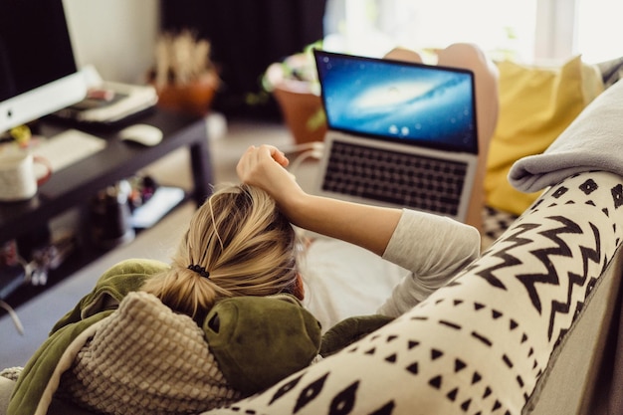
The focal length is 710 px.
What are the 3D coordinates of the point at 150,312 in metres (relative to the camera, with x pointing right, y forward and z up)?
(-0.18, 0.80, -0.12)

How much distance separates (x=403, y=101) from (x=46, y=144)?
3.71ft

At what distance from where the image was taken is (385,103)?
1.60 m

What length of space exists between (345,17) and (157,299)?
2.61 metres

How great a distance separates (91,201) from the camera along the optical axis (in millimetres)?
2268

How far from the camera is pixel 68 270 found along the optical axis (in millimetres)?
2109

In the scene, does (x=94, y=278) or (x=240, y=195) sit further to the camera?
(x=94, y=278)

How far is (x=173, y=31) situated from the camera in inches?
132

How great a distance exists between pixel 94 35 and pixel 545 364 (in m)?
2.67

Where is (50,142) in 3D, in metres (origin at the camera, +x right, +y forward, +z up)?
(-0.78, 2.12, 0.19)

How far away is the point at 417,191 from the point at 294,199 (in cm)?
61

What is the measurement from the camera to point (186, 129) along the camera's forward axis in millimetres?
2242

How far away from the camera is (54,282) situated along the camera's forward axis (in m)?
2.04

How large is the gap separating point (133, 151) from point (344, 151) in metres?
0.71

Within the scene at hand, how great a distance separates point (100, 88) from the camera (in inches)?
96.2

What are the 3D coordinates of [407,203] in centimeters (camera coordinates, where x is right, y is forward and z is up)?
(22, 164, 1)

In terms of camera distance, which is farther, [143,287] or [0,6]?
[0,6]

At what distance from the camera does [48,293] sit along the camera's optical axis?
7.22ft

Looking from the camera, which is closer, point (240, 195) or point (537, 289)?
point (537, 289)

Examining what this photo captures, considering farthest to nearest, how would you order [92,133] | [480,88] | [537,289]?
[92,133], [480,88], [537,289]

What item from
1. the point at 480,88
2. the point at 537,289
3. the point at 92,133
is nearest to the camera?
the point at 537,289

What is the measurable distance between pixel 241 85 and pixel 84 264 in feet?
4.92

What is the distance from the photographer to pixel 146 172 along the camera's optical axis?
3.00 metres
